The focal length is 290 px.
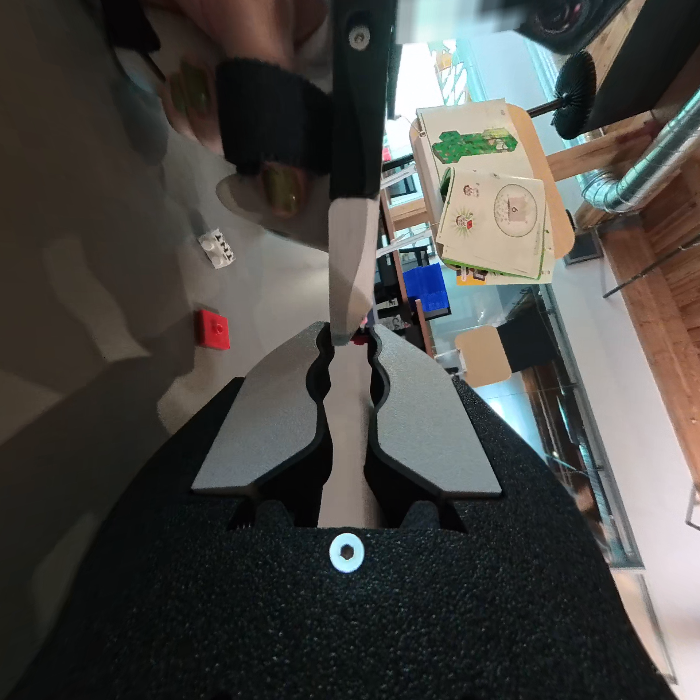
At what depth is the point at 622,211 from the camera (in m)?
2.64

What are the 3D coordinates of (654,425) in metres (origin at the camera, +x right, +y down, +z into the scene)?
(3.241, 0.804, 3.121)

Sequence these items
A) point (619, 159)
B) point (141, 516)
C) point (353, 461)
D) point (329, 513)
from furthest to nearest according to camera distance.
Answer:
point (619, 159) > point (353, 461) > point (329, 513) > point (141, 516)

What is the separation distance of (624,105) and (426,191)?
3093mm

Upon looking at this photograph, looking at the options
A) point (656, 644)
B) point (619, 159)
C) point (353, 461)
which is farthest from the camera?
point (656, 644)

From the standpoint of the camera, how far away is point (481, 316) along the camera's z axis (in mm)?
3932

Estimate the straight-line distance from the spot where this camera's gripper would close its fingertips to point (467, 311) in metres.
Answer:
4.20

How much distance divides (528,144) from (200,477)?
73.1 centimetres

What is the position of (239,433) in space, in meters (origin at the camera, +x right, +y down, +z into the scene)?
(-0.028, 0.021, 0.075)

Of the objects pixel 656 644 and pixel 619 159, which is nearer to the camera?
pixel 619 159

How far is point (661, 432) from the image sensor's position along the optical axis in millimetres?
3096

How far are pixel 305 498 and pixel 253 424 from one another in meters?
0.02

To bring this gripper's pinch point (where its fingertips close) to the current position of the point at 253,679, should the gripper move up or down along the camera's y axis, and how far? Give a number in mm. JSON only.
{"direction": "down", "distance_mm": 52}

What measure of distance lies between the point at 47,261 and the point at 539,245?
23.25 inches

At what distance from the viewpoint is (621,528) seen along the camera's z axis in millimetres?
3131

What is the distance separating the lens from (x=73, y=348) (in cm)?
8.3

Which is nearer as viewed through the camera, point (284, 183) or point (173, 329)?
point (284, 183)

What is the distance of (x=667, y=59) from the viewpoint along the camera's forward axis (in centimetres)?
198.5

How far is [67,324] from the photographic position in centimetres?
8.3

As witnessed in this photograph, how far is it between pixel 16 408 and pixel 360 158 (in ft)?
0.36

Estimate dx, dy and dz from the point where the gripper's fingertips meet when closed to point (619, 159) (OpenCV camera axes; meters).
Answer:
(2.324, -1.632, 2.389)

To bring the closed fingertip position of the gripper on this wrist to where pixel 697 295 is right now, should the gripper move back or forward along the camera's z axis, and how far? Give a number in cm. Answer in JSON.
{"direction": "forward", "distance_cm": 275.7}

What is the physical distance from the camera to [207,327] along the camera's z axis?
0.13 metres

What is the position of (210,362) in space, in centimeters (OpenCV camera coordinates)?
(-6.4, 0.6, 13.4)

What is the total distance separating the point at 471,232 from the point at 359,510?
425 mm

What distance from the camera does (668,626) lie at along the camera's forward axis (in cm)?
284.0

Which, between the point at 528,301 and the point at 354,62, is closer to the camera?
the point at 354,62
